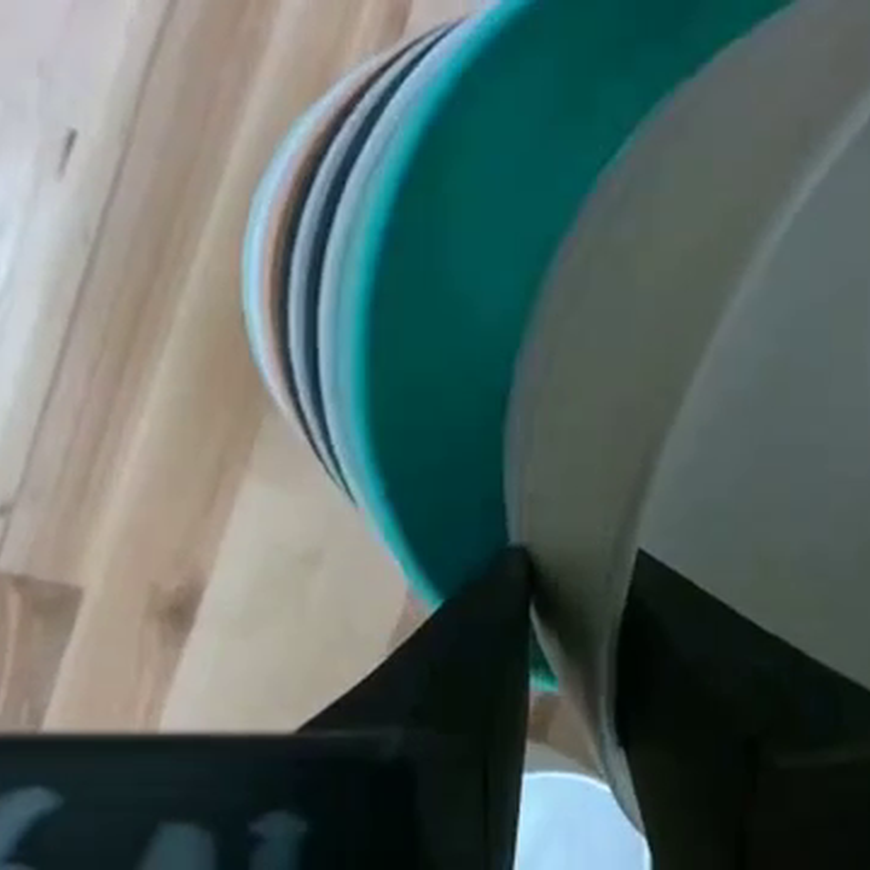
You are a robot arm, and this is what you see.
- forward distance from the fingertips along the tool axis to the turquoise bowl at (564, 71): 48 millimetres
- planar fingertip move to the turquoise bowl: right 3 millimetres and up 69 millimetres
